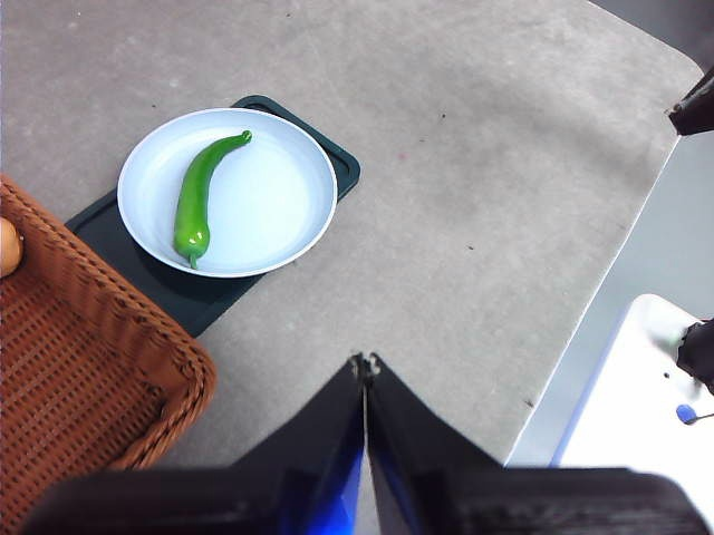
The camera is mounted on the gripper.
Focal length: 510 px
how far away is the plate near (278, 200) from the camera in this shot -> The plate near (278, 200) appears at a camera distance of 51.3 cm.
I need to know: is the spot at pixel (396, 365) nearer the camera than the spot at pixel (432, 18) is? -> Yep.
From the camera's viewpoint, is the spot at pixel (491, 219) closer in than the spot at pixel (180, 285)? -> Nope.
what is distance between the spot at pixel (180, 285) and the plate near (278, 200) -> The spot at pixel (180, 285) and the plate near (278, 200) are 13.0 cm apart.
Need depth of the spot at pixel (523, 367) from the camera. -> From the viewpoint of this photo, the spot at pixel (523, 367) is 46.8 cm away.
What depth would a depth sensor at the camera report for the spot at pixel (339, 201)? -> The depth of the spot at pixel (339, 201) is 53.0 cm.
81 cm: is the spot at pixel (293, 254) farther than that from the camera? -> Nope.
